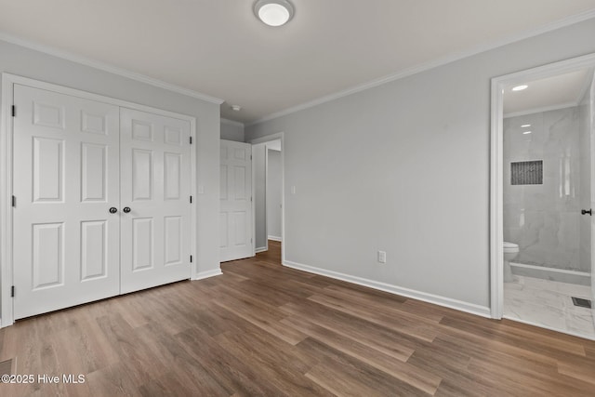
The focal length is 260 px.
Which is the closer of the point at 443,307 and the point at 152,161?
the point at 443,307

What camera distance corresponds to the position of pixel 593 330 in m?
2.16

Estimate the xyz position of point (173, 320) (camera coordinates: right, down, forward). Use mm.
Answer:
(-1113, 1092, 2361)

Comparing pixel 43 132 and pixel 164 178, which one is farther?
pixel 164 178

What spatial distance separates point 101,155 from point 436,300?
3818 millimetres

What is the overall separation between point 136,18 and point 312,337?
113 inches

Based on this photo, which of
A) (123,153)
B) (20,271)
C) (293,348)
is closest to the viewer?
(293,348)

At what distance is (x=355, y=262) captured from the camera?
3.41 m

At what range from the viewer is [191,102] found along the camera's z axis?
11.6 ft

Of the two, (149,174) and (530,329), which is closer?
(530,329)

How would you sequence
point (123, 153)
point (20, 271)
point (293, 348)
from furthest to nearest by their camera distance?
point (123, 153) → point (20, 271) → point (293, 348)

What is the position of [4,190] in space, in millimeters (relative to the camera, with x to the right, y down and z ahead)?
(-2525, -72, 2268)

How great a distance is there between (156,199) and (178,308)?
133 centimetres

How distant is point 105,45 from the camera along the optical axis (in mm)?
2418

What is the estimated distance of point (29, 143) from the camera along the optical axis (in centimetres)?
238

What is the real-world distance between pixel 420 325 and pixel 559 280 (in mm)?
2845

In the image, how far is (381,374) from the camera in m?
1.64

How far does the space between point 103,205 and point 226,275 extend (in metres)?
1.73

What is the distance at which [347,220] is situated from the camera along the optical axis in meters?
3.51

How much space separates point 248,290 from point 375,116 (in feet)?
8.51

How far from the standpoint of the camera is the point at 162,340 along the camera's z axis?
203cm

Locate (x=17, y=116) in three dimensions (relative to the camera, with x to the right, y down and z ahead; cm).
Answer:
(-248, -72, 233)

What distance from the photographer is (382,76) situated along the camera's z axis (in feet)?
10.1
